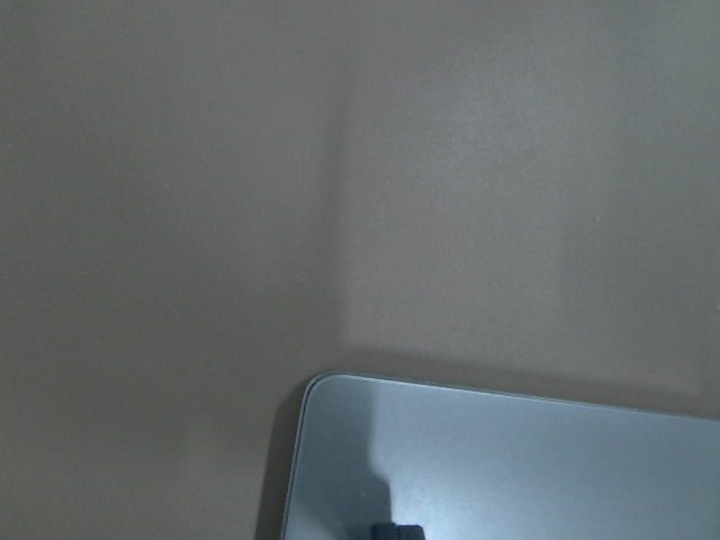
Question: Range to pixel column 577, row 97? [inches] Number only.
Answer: 8.2

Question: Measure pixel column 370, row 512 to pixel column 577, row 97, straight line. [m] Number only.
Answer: 0.175

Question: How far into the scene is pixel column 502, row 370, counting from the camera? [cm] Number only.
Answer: 19.6

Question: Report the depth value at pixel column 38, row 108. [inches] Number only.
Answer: 6.3

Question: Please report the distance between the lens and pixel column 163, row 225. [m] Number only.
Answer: 0.167

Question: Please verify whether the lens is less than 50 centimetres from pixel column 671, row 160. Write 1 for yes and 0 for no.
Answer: 1

